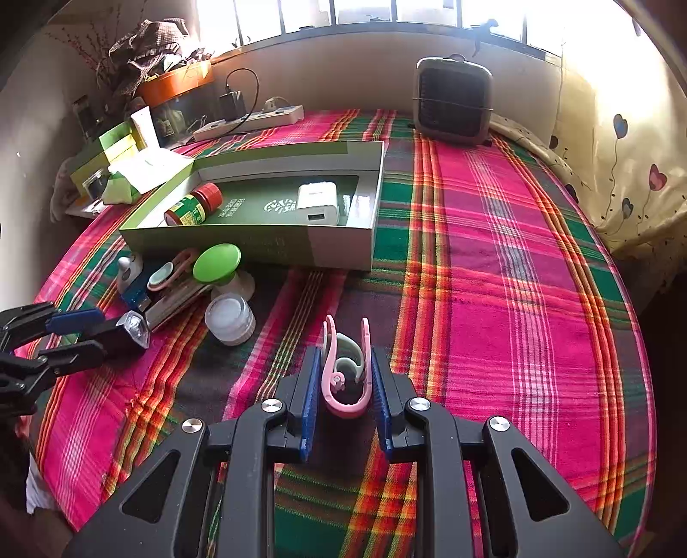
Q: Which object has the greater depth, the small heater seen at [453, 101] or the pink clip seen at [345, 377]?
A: The small heater.
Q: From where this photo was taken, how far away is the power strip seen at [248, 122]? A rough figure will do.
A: About 44 centimeters.
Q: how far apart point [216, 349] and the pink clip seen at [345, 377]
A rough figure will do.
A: About 8 centimeters.
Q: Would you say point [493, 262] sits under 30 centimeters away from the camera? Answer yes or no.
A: Yes.
